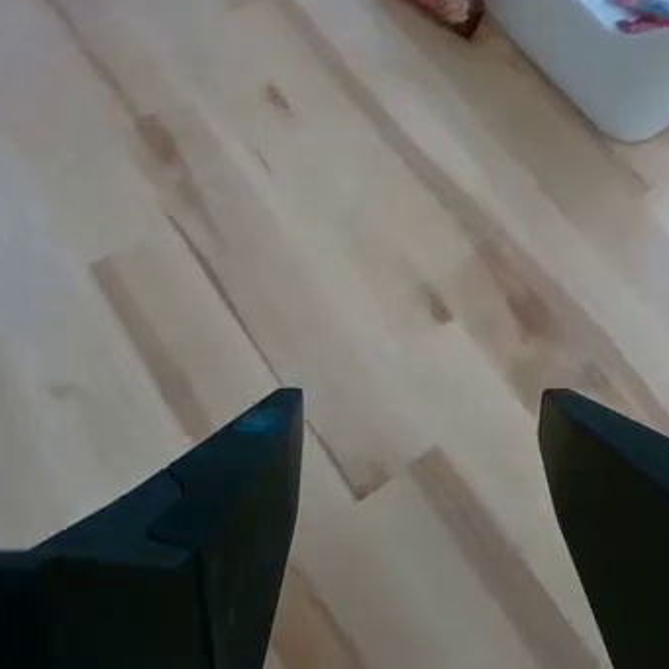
How deep is the white bin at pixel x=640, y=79 relative to the fingertips, in the gripper's pointing direction? Reply in plain English.
=> Along where the gripper points, the separation between its tips and the white bin is 9.7 in.
sideways and vertical correction to aim the gripper at the white bin? Reply in plain English.
=> Aiming the tool tip at the white bin without moving forward requires 4.7 in right and 2.3 in up.
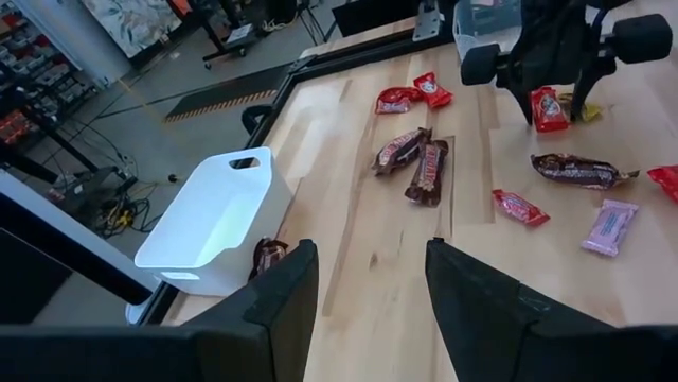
How deep is the brown-wrapped candy at pixel x=575, y=170 relative to the fingertips, in the gripper's pointing direction? Reply in plain English.
=> Along where the gripper points, the separation between its tips and the brown-wrapped candy at pixel x=575, y=170 is 9.0 in.
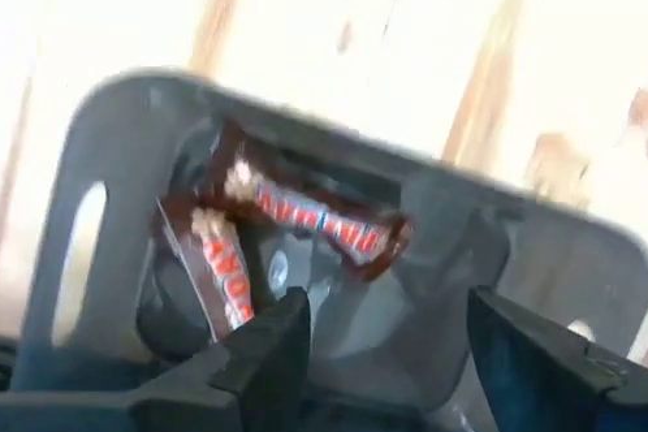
How deep is the brown candy at pixel x=251, y=190 relative to the fingertips, in the gripper's pointing direction? Reply in plain English.
=> Along where the gripper points, the separation between its tips and the brown candy at pixel x=251, y=190 is 2.9 in.
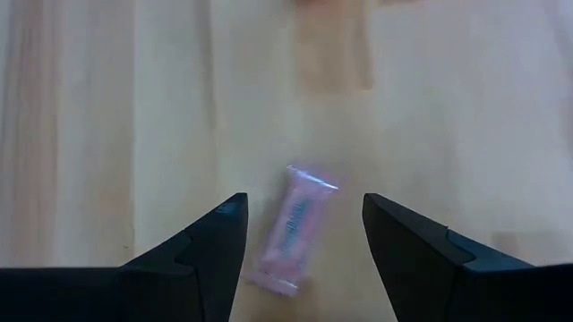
How deep is the pink-wrapped candy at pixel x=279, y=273 relative to the fingertips, in the gripper's pointing direction? Reply in plain English.
=> Along where the gripper points, the separation between its tips and the pink-wrapped candy is 0.5 in.
